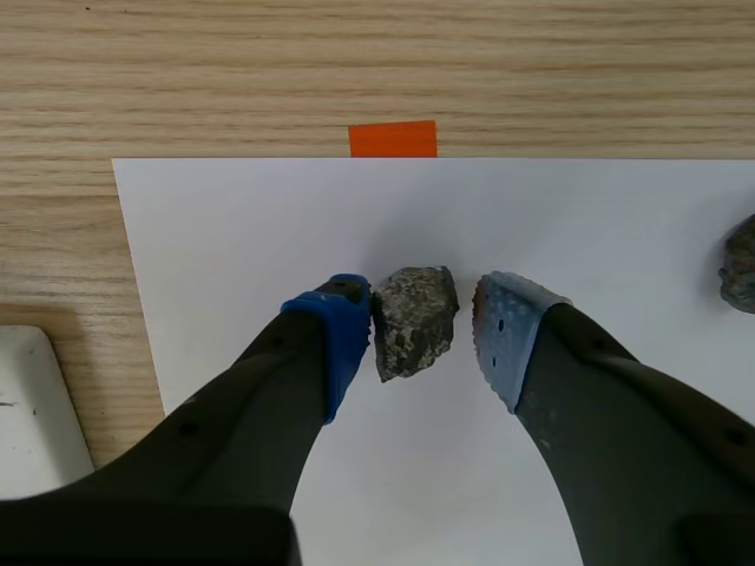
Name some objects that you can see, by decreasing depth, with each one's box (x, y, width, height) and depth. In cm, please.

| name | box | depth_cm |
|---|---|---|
| white paper sheet | [114, 159, 641, 407] | 14.7 |
| white plastic object | [0, 325, 93, 174] | 12.5 |
| gray rock | [372, 266, 87, 116] | 12.3 |
| orange paper strip | [348, 120, 90, 38] | 11.0 |

